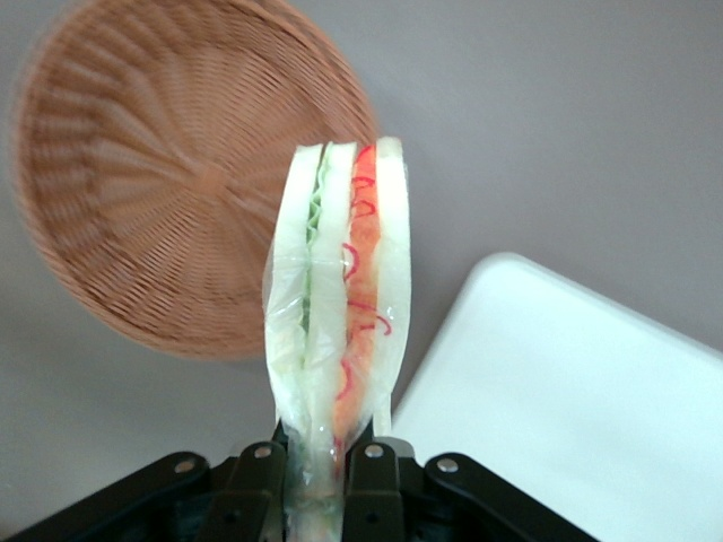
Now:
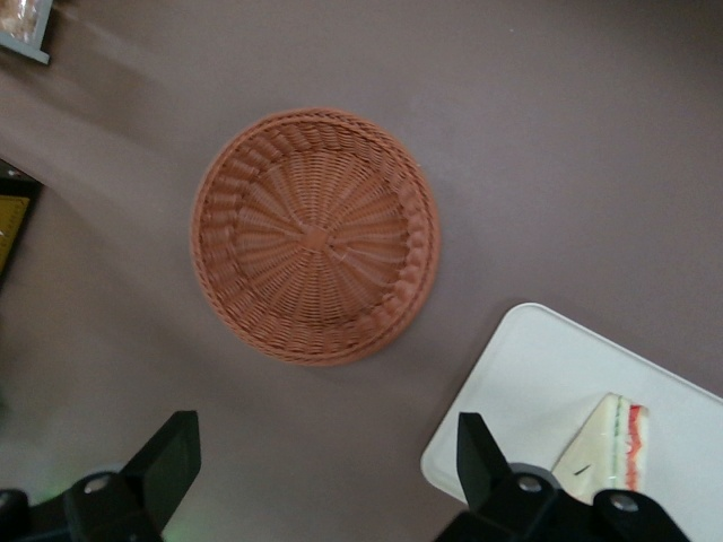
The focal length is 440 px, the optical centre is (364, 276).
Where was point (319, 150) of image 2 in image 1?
[201, 46]
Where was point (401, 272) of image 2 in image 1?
hidden
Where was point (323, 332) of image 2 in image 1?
[232, 308]
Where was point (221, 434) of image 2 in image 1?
[115, 443]
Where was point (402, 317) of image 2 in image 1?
hidden
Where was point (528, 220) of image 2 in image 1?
[500, 142]
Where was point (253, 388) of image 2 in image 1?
[149, 385]
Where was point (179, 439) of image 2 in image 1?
on the gripper
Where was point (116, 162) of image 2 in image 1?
out of view
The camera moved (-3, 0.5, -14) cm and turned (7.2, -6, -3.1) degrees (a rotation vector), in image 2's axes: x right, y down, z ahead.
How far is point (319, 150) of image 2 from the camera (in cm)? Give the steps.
Same point in image 1: (201, 46)
Lens distortion: small
Corrected for the turn = (201, 46) rotated by (-7.2, 6, 3.1) degrees = (269, 112)
Parallax in x = 269 - 319 = -50 px
Pixels from centre = 269 - 364 = -95 px
Depth = (focal length * move right - pixels from centre * move ahead) / parallax = (440 * (-3) - (-95) * (-14)) / (-50) = (-1320 - 1330) / (-50) = -2650 / (-50) = 53.0 cm
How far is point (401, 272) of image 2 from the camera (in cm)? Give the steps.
Same point in image 1: hidden, so can't triangulate
Depth by eye ≈ 51.9 cm
